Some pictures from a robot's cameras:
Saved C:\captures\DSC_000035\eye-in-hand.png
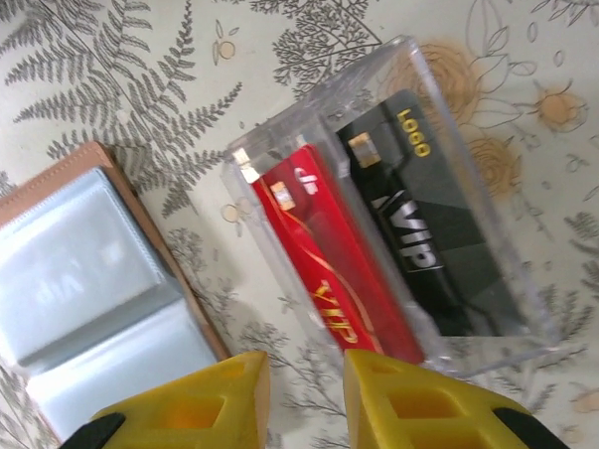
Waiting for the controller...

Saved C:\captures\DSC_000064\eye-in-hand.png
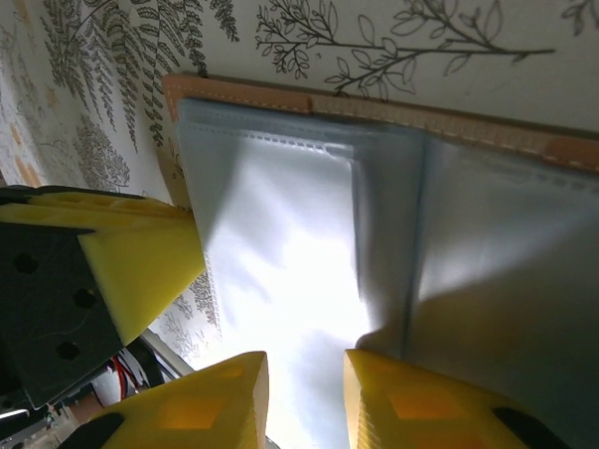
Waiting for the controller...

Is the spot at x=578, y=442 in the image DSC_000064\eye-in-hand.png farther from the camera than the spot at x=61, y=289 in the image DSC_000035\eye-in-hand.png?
No.
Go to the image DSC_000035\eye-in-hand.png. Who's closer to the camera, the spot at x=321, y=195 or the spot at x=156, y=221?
spot at x=321, y=195
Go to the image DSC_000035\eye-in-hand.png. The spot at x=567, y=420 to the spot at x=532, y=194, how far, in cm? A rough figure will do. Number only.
11
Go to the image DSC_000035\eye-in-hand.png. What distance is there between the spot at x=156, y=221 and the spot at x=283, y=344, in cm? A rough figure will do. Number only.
9
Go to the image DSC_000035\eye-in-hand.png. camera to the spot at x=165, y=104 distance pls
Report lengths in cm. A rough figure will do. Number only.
18
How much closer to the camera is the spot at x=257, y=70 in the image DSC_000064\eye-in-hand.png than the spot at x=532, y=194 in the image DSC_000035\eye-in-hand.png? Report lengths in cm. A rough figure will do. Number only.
8
